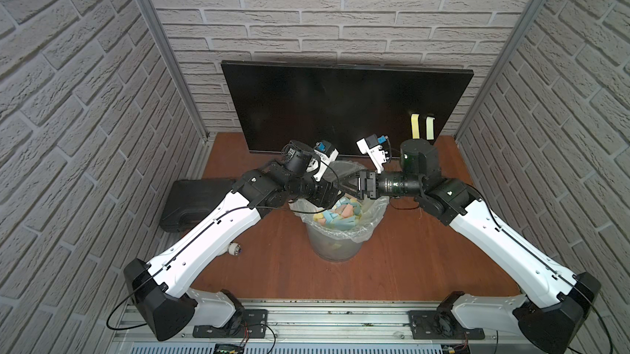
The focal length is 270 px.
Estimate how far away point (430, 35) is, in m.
0.910
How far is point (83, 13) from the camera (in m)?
0.608
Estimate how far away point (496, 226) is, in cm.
46.1
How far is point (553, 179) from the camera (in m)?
0.760
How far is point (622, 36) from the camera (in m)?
0.586
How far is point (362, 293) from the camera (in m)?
0.814
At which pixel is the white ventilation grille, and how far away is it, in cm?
(194, 353), 71.5 cm
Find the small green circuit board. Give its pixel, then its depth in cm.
(221, 350), 73.4 cm
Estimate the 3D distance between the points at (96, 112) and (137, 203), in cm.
29.5
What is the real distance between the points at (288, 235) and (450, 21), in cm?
89.6
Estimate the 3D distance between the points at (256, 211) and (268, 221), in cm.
51.2
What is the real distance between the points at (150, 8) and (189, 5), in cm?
11.5
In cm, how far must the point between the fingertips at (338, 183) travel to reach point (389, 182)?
12.8
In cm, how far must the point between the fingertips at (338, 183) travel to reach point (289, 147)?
18.4
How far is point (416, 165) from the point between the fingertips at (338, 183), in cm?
19.6
